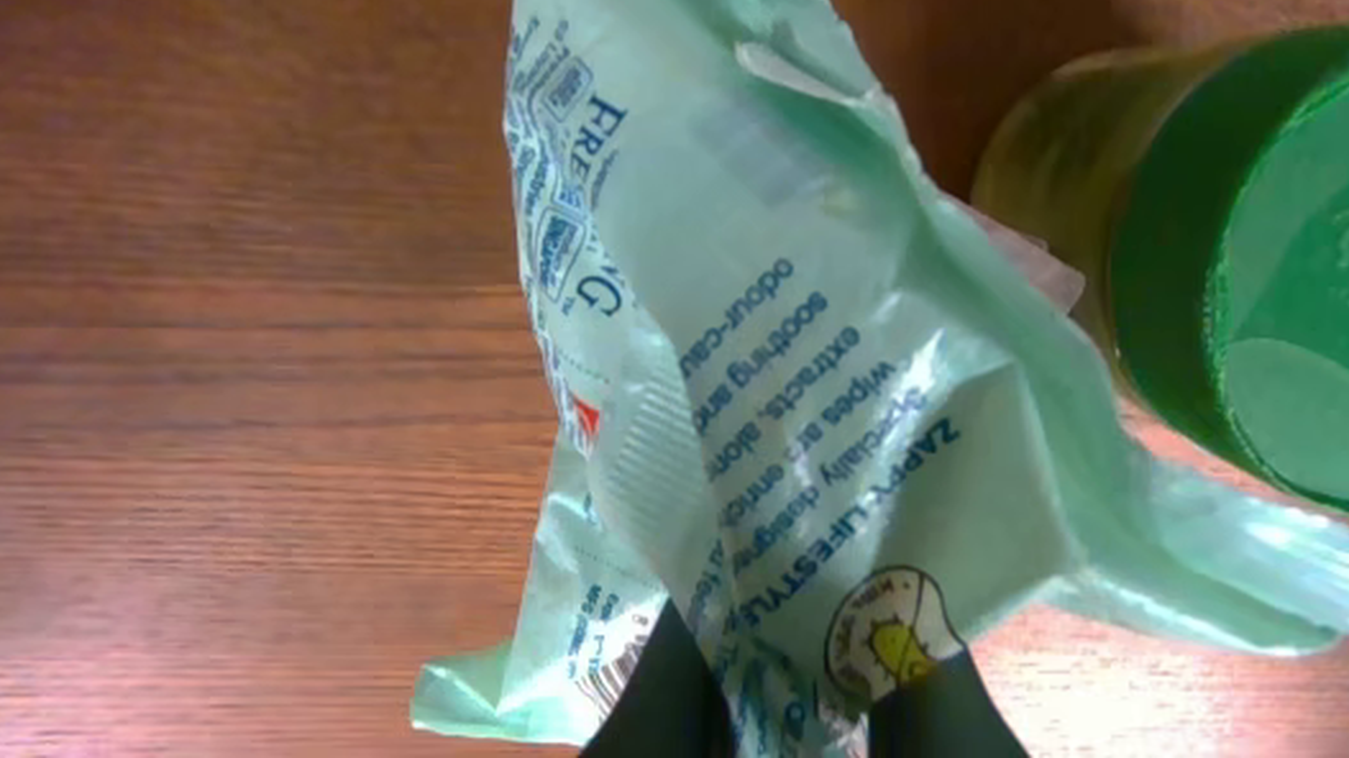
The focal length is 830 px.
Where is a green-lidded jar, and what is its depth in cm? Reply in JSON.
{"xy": [1314, 193], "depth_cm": 10.9}
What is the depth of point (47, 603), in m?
0.173
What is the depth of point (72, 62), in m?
0.152
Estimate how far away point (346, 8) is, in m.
0.157
